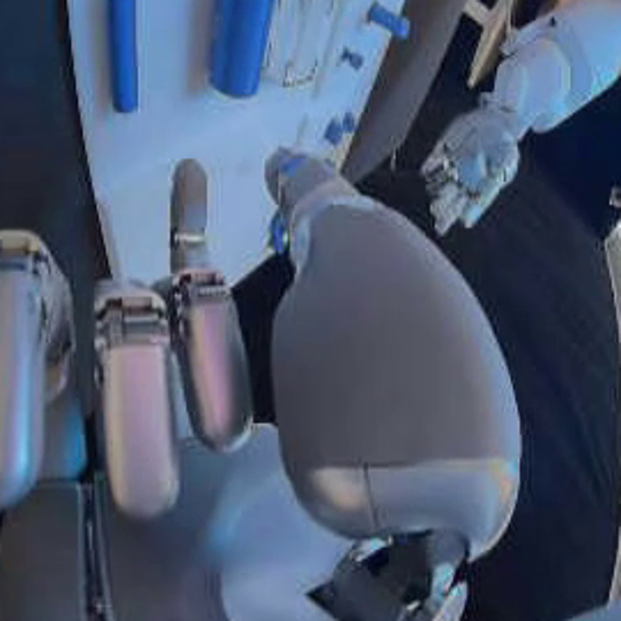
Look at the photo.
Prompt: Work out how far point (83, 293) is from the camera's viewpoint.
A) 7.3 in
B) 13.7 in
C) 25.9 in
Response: A

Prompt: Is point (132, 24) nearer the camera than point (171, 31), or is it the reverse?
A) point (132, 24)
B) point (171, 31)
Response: A

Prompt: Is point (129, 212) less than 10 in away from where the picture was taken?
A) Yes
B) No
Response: A

